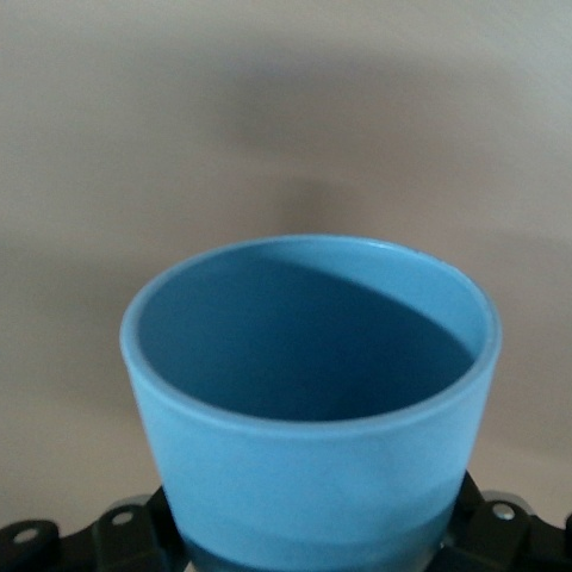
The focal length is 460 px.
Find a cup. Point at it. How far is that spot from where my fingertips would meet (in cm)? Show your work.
Where the fingertips would meet: at (324, 455), depth ~ 16.4 cm
Cup: at (310, 370), depth ~ 14.8 cm
Ahead = object depth - fingertip depth = 14.8 - 16.4 = -1.6 cm
Right of the fingertips ~ -0.3 cm
Down from the fingertips ~ -3.3 cm
Distance = sqrt(ahead**2 + right**2 + down**2) = sqrt((-1.6)**2 + (-0.3)**2 + (-3.3)**2) = 3.7 cm
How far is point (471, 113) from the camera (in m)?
0.19
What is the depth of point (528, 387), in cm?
24.2
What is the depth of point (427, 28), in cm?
18.4
